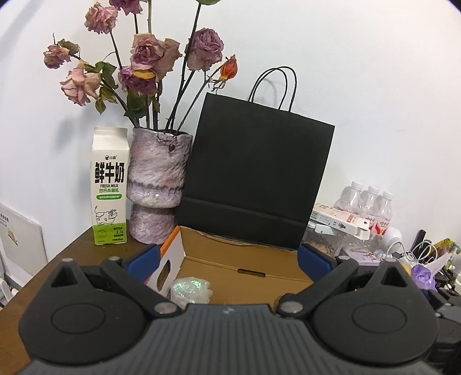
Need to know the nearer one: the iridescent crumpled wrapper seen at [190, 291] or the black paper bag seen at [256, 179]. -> The iridescent crumpled wrapper.
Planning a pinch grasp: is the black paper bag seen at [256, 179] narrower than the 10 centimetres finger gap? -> No.
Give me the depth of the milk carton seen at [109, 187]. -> Around 36.4 centimetres.
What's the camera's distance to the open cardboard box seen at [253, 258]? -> Around 41.7 centimetres.
